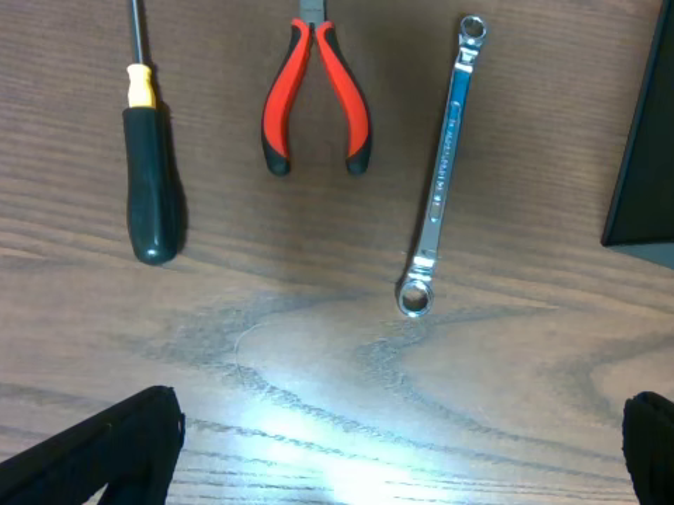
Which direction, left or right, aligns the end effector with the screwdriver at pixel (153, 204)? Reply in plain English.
In the photo, the screwdriver at pixel (153, 204) is found to the left of the gripper.
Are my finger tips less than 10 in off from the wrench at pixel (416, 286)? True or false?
True
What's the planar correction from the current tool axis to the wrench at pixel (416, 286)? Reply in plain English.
To line the gripper up with the wrench at pixel (416, 286) in its own frame, it should move 0.6 cm to the right and 5.0 cm down.
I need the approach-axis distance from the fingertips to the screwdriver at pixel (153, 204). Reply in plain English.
Along where the gripper points, the separation between its tips and the screwdriver at pixel (153, 204) is 13.1 cm.
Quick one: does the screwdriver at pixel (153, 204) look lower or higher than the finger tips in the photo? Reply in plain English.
In the photo, the screwdriver at pixel (153, 204) appears higher than the finger tips.
